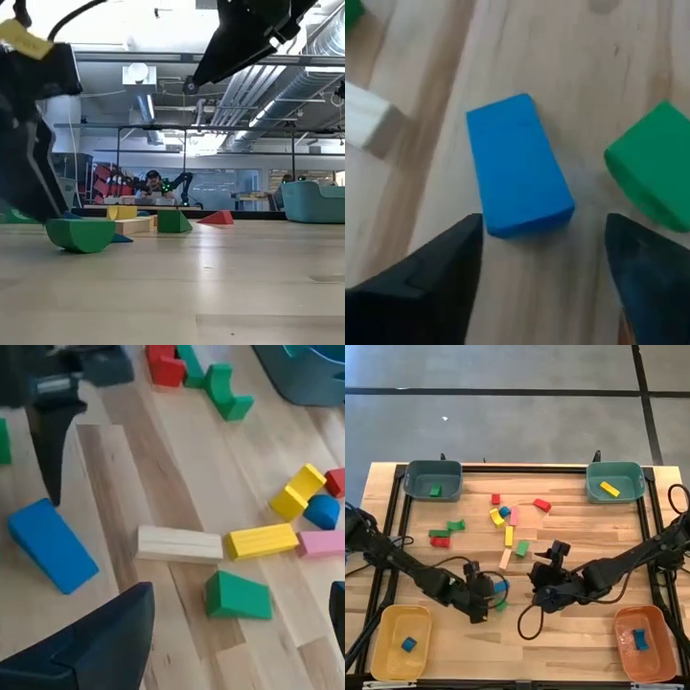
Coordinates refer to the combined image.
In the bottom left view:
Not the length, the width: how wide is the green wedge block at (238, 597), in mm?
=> approx. 35 mm
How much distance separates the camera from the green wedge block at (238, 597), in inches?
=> approx. 10.8 in
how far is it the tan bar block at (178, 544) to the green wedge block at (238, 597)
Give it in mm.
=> approx. 64 mm
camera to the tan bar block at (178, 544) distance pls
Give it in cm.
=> approx. 28.2 cm
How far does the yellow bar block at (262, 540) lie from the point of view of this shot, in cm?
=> approx. 31.9 cm
